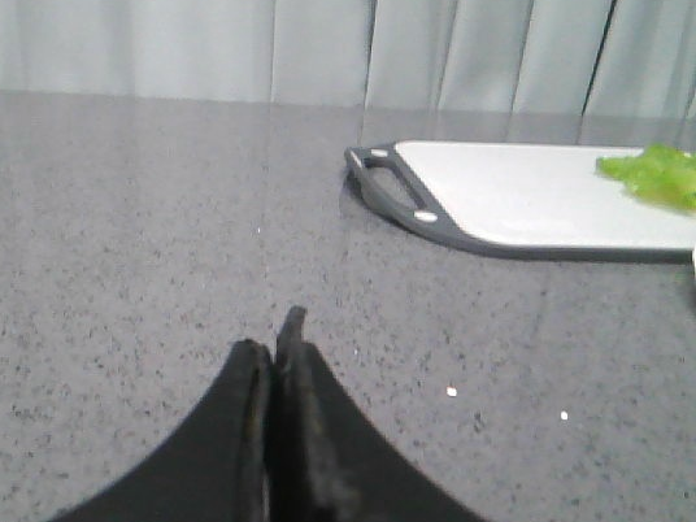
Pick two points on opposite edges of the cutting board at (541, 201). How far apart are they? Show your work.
True span ≈ 21.9 cm
Edge pixels: (364, 196), (653, 205)
Apparent span = √((653 − 364)² + (205 − 196)²) = 289 px
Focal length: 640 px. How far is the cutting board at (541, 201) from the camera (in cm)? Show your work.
Distance = focal length × true span / apparent span = 640 × 21.9 / 289 = 48.5 cm
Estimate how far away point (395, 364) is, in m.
0.28
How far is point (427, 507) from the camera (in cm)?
6.8
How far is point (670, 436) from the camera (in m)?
0.24
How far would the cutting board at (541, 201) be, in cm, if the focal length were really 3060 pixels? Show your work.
Distance = focal length × true span / apparent span = 3060 × 21.9 / 289 = 231.9 cm
